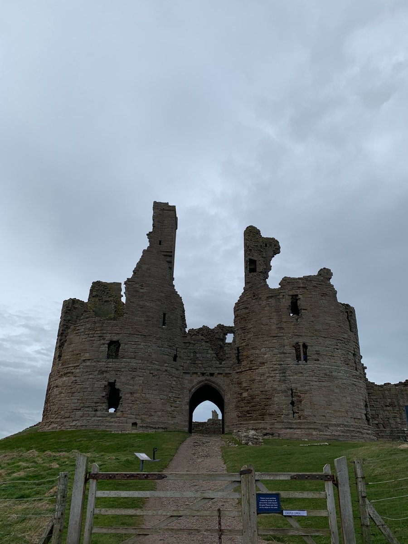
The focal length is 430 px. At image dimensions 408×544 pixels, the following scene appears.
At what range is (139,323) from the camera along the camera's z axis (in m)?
29.0

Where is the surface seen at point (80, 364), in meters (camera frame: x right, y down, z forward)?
(-8.13, 6.05, 28.00)

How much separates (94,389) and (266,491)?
21.8 m

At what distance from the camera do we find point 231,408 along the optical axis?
28969mm

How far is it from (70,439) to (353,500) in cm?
1697

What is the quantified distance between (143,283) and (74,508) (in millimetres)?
23948

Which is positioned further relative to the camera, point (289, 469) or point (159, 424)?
point (159, 424)

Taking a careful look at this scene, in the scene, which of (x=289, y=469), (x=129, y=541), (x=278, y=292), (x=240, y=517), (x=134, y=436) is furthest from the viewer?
(x=278, y=292)

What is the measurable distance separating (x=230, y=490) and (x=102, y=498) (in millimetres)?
6409

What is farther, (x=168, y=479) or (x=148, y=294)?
(x=148, y=294)

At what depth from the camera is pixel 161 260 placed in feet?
105

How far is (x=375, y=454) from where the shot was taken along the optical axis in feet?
48.1

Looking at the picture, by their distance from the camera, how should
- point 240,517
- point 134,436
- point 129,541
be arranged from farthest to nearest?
point 134,436, point 240,517, point 129,541

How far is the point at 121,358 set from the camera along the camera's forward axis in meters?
27.8

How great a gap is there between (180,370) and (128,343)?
166 inches

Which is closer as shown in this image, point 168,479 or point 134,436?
point 168,479

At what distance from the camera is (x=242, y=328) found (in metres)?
28.8

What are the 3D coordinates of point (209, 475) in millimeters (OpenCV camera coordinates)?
(89, 3193, 6703)

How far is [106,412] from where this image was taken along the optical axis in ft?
86.4

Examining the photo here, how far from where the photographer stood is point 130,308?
96.0 ft

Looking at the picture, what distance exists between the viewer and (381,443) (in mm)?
19469

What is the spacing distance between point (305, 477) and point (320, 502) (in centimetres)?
504

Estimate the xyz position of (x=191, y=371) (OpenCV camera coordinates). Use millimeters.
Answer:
(-906, 7011, 29938)
